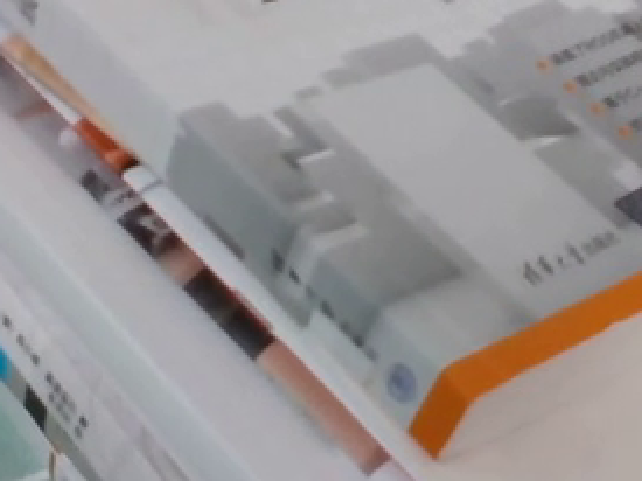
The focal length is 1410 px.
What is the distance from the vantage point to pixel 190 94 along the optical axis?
0.918 ft

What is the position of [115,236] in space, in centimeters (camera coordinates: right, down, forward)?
(-4.2, -0.1, 28.9)

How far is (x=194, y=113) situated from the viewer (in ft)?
0.904

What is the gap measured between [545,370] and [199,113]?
0.084 m

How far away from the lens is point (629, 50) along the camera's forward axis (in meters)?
0.331

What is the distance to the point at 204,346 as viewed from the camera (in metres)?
0.273

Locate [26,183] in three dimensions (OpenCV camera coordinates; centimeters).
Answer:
(-6.1, -1.2, 29.4)

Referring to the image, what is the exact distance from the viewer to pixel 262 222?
26.3 centimetres

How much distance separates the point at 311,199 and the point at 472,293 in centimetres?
3.5

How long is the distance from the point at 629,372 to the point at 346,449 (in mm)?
60

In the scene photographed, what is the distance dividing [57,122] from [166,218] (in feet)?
0.132

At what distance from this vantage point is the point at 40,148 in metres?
0.302

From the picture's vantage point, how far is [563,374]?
255 millimetres

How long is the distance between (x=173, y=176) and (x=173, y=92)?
0.64 inches

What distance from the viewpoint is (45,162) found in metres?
0.299

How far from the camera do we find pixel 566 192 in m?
0.286

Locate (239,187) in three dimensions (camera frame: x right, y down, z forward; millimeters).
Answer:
(-15, -10, 266)

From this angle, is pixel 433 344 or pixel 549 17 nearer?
pixel 433 344

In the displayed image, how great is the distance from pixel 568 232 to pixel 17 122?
120 mm
